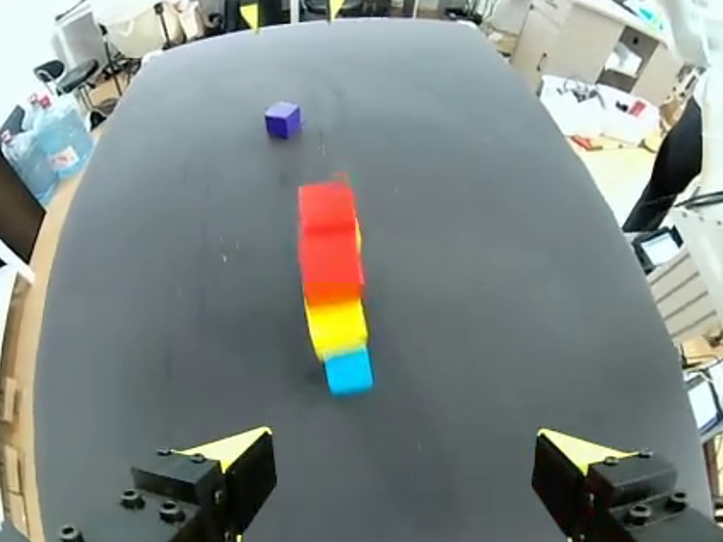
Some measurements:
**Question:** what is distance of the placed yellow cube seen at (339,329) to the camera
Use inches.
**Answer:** 7.6 inches.

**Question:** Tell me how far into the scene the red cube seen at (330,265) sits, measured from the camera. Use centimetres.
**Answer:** 17.6 centimetres.

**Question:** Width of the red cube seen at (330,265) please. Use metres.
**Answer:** 0.029 metres.

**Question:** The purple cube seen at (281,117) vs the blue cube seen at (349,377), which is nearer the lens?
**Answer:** The blue cube.

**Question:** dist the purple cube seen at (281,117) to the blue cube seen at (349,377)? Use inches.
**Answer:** 11.6 inches.

